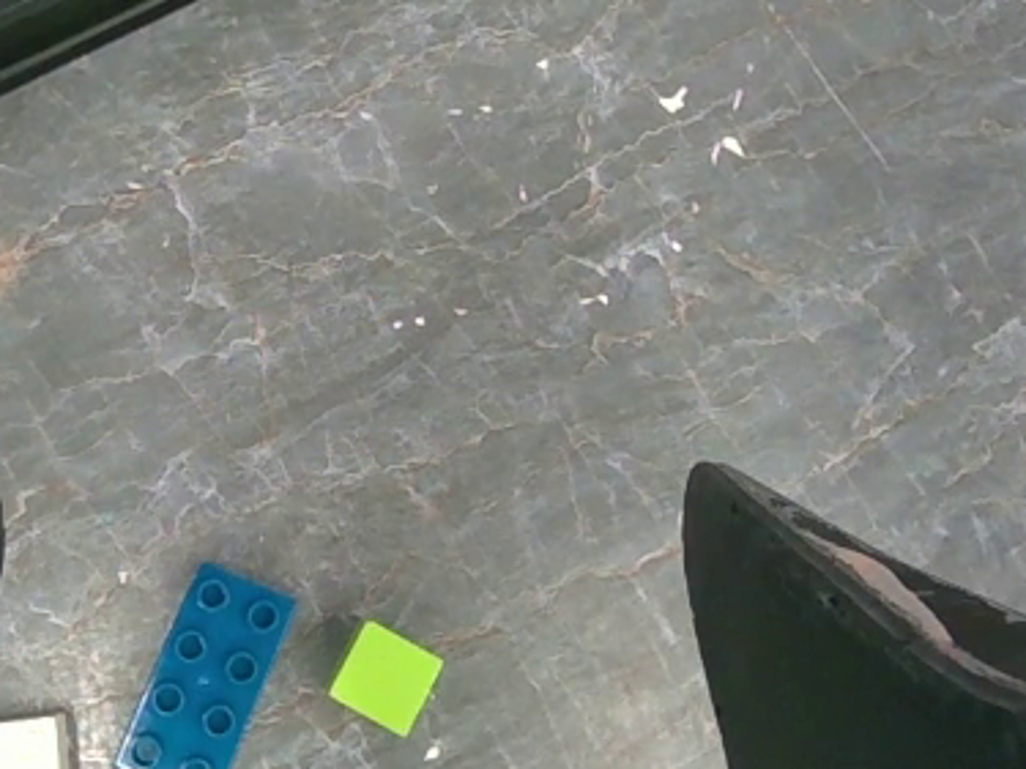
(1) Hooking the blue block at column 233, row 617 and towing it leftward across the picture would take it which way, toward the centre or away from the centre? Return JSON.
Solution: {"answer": "away from the centre"}
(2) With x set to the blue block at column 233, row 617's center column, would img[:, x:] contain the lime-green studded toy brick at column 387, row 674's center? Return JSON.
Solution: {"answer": "yes"}
